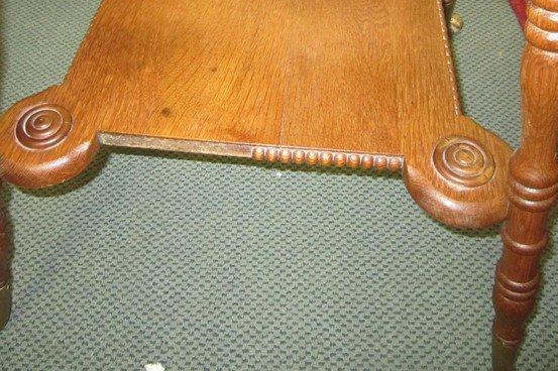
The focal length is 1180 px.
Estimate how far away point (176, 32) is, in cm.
108.5
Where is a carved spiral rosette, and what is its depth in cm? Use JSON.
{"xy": [463, 161], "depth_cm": 95.5}
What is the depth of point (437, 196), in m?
0.943
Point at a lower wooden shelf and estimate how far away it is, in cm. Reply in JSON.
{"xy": [272, 59], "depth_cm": 105.2}
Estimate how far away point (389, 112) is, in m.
0.996
